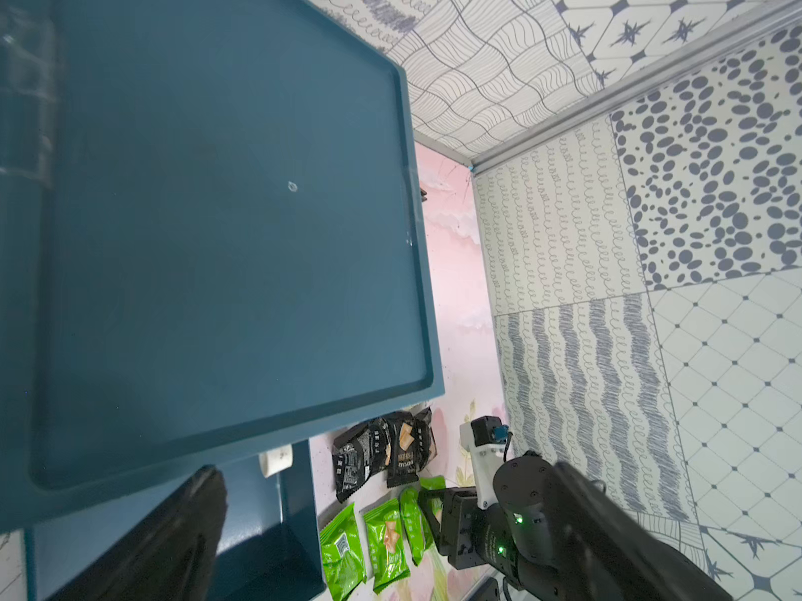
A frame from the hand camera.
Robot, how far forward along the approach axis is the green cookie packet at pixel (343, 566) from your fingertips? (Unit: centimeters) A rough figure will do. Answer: 14
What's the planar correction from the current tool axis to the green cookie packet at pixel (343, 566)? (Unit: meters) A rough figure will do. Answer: 0.04 left; 0.32 down
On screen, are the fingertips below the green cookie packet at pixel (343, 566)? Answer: no
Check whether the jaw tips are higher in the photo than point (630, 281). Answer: no
